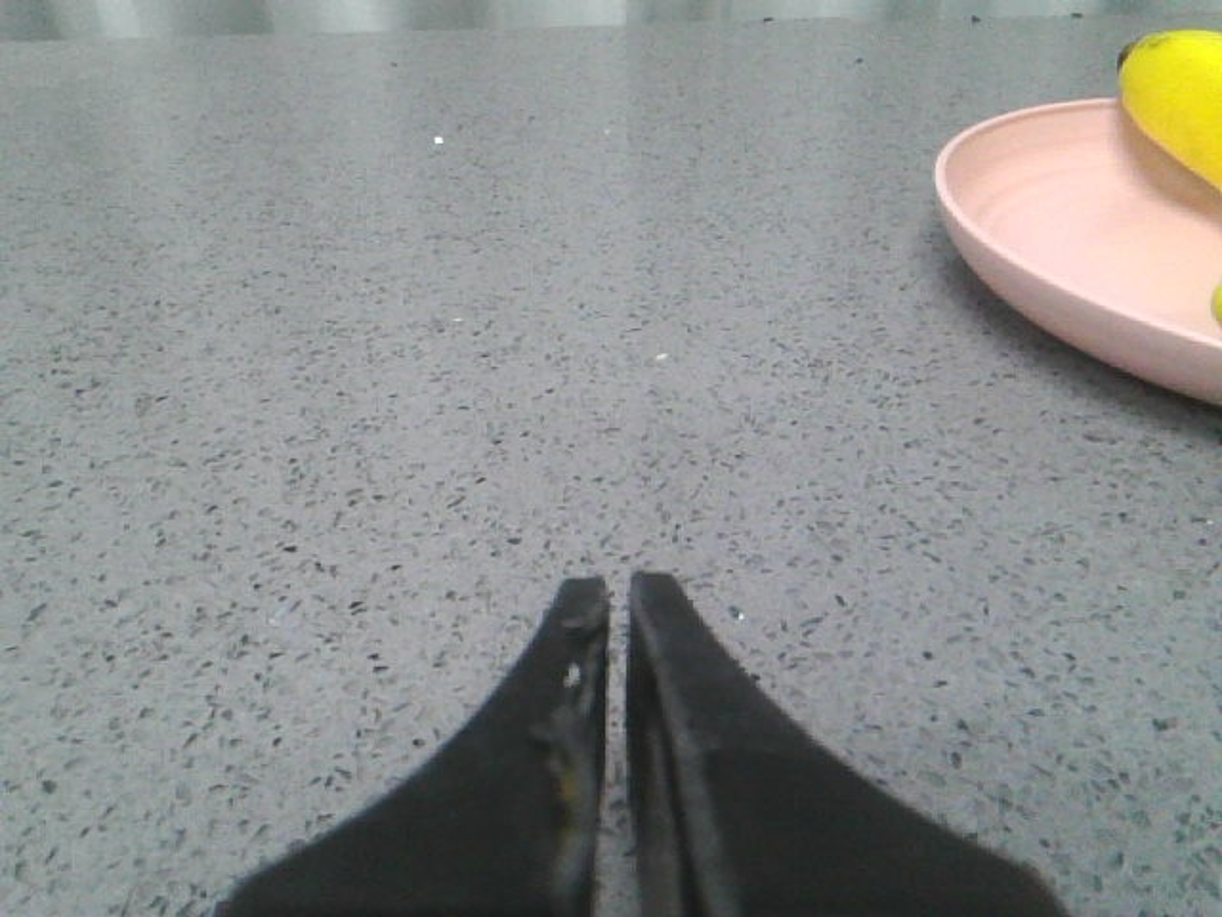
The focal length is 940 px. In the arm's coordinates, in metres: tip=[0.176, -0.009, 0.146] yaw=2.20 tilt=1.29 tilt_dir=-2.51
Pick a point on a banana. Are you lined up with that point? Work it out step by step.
Banana: pixel (1175, 98)
Going straight down, the gripper lands at: (599, 869)
Offset right in the picture ≈ 0.187 m
Offset up in the picture ≈ 0.243 m
Picture right, in the arm's axes = (cos(yaw), sin(yaw)) = (cos(2.20), sin(2.20)) = (-0.589, 0.808)
Picture up, in the arm's axes = (-sin(yaw), cos(yaw)) = (-0.808, -0.589)
Move = offset right * picture right + offset up * picture up = 0.187 * (-0.589, 0.808) + 0.243 * (-0.808, -0.589) = (-0.306, 0.008) m
Goal = tip + move = (0.176, -0.009) + (-0.306, 0.008) = (-0.130, -0.001) m
Distance to move = sqrt((-0.306)^2 + 0.008^2) = 0.306 m
Lined up (within 0.02 m)? 0.306 >= 0.02, so no
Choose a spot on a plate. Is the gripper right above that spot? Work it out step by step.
Plate: pixel (1070, 230)
Going straight down, the gripper lands at: (599, 869)
Offset right in the picture ≈ 0.155 m
Offset up in the picture ≈ 0.221 m
Picture right, in the arm's axes = (cos(yaw), sin(yaw)) = (cos(2.20), sin(2.20)) = (-0.589, 0.808)
Picture up, in the arm's axes = (-sin(yaw), cos(yaw)) = (-0.808, -0.589)
Move = offset right * picture right + offset up * picture up = 0.155 * (-0.589, 0.808) + 0.221 * (-0.808, -0.589) = (-0.270, -0.005) m
Goal = tip + move = (0.176, -0.009) + (-0.270, -0.005) = (-0.094, -0.014) m
Distance to move = sqrt((-0.270)^2 + (-0.005)^2) = 0.270 m
Lined up (within 0.02 m)? 0.270 >= 0.02, so no
